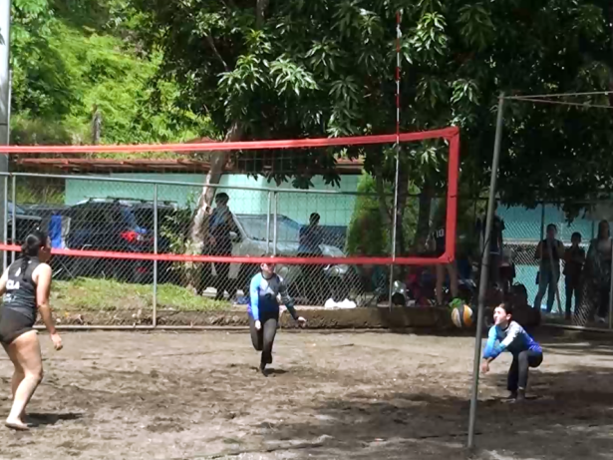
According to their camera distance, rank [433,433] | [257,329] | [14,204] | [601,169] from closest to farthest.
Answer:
1. [433,433]
2. [257,329]
3. [14,204]
4. [601,169]

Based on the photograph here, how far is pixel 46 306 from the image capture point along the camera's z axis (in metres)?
8.57

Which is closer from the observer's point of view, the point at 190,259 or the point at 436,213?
the point at 190,259

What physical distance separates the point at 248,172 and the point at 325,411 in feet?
31.4

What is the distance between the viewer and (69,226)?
16.0m

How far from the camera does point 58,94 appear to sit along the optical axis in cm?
3268

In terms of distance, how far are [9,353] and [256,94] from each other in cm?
897

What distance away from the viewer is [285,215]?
17684 mm

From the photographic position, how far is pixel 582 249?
61.8 feet

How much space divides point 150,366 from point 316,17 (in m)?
6.76

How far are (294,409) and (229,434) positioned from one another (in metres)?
1.33

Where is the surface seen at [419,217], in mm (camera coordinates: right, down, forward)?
(1884, -217, 18021)

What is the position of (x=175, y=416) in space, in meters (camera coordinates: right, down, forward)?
(-1.13, 1.61, 9.26)

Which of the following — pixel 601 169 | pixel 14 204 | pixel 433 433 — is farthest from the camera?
pixel 601 169

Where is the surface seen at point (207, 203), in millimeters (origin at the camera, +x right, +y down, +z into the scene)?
(-1613, -440, 17536)

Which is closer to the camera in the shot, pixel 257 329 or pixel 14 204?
pixel 257 329

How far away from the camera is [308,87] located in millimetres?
16050

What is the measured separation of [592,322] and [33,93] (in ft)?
62.8

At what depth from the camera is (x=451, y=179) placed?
13.3 meters

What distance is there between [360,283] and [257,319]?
5.80 metres

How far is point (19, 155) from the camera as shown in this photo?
25054mm

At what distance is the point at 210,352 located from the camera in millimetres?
13761

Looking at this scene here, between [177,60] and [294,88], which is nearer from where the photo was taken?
[294,88]
